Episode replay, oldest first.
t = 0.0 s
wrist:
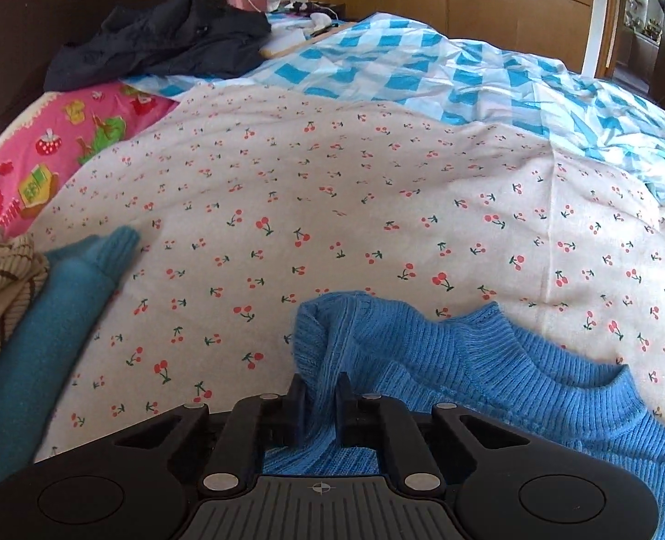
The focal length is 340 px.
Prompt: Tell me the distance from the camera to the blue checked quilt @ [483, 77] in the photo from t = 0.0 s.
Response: Roughly 52.7 centimeters.

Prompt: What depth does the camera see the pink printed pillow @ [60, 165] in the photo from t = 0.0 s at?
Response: Roughly 37.0 centimeters.

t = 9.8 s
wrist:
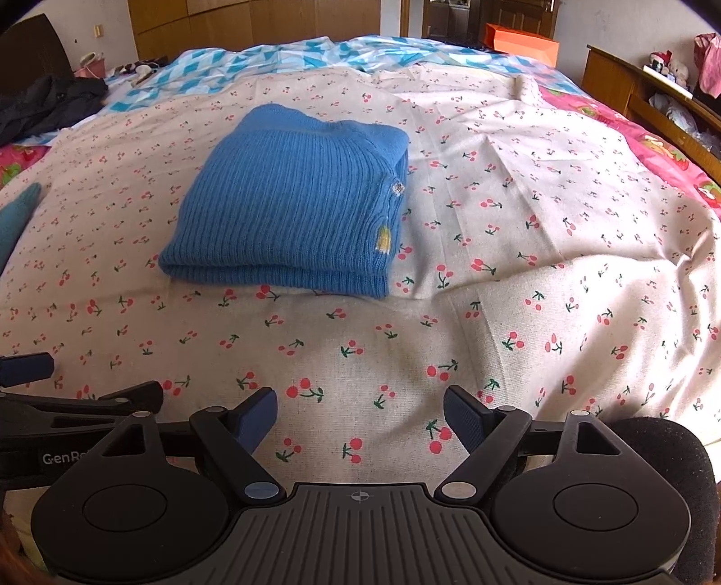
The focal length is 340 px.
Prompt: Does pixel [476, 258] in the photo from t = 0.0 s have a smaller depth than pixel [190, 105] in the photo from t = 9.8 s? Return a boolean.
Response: True

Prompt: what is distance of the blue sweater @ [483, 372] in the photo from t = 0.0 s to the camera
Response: Roughly 19.0 centimeters.

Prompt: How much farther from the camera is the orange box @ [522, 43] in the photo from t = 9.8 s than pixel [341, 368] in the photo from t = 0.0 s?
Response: 63.4 centimeters.

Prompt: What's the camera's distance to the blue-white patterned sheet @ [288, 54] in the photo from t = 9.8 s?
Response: Roughly 61.7 centimeters.

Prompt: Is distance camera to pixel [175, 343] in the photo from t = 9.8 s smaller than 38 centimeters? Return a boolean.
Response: True

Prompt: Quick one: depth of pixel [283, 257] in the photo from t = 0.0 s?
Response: Roughly 27.9 centimeters.

